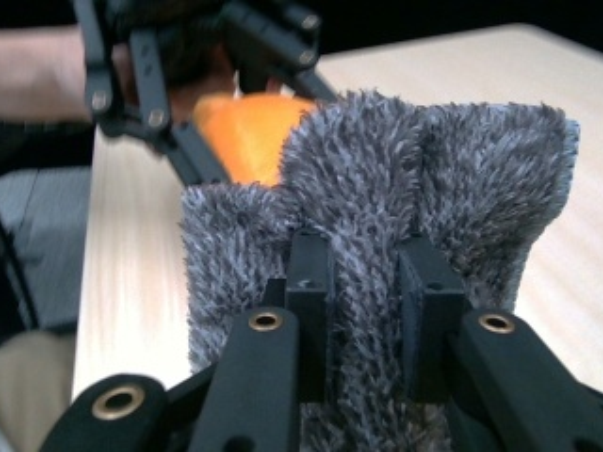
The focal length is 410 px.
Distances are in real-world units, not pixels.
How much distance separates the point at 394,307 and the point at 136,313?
20.9 centimetres

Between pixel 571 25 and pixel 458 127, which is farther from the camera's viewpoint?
pixel 571 25

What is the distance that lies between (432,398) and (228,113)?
0.136 m

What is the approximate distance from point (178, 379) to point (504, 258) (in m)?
0.180

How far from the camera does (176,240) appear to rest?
0.978ft

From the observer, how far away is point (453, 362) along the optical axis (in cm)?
7.1

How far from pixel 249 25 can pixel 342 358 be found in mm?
153

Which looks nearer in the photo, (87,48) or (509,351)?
(509,351)

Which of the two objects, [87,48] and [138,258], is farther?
[138,258]

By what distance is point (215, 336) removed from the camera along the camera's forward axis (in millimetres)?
96

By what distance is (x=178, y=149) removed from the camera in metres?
0.156

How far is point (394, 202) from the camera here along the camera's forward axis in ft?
0.284

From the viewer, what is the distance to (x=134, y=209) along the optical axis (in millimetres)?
327

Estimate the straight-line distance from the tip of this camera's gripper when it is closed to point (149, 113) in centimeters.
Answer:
9.6

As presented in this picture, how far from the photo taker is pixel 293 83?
182 mm

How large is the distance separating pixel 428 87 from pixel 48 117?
374 mm

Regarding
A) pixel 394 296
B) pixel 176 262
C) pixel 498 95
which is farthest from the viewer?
pixel 498 95

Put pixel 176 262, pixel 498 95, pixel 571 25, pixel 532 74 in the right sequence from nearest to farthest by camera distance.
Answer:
1. pixel 176 262
2. pixel 498 95
3. pixel 532 74
4. pixel 571 25

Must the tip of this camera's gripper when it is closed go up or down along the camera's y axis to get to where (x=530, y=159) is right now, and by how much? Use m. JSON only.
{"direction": "up", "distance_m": 0.023}

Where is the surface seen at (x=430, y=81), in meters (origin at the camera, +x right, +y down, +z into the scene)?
(0.151, -0.168, 0.472)

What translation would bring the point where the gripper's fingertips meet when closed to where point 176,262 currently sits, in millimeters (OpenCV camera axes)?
(-98, 16, 169)

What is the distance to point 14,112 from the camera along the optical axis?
0.282 m

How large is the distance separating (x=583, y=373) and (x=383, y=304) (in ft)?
0.611

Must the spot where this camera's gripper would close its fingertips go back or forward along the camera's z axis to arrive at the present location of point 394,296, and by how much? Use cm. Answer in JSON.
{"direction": "back", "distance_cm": 2.8}

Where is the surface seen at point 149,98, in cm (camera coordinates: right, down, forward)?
(-5.8, -4.9, 15.8)

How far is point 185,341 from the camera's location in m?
0.234

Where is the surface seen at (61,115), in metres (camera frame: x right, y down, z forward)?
(-0.164, -0.076, 0.285)
